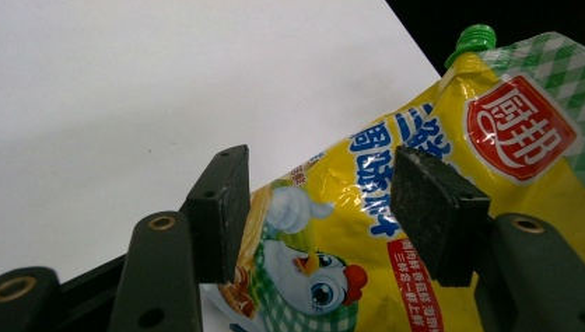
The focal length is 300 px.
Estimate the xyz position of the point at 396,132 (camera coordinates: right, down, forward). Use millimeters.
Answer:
(52, -17, 150)

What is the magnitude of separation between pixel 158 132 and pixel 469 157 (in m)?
0.198

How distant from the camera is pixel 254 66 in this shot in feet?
0.995

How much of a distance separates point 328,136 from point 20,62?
0.824 feet

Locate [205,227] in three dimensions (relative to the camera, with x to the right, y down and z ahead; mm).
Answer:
(-22, 15, 75)

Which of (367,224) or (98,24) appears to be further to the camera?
(98,24)

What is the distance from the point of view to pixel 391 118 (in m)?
0.155

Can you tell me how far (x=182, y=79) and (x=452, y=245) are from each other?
24.0 cm

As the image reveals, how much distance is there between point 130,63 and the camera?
0.762 ft

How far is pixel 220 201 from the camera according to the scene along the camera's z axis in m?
0.075

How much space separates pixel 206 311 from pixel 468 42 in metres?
0.209

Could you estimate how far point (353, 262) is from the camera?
131mm

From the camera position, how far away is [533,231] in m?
0.064

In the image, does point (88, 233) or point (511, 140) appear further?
point (88, 233)

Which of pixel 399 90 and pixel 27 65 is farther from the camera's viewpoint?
pixel 399 90

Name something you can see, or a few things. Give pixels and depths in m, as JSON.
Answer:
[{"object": "pouch", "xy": [377, 262], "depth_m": 0.127}]

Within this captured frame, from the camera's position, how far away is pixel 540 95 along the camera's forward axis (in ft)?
0.358

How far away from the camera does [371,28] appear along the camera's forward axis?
48.1 centimetres
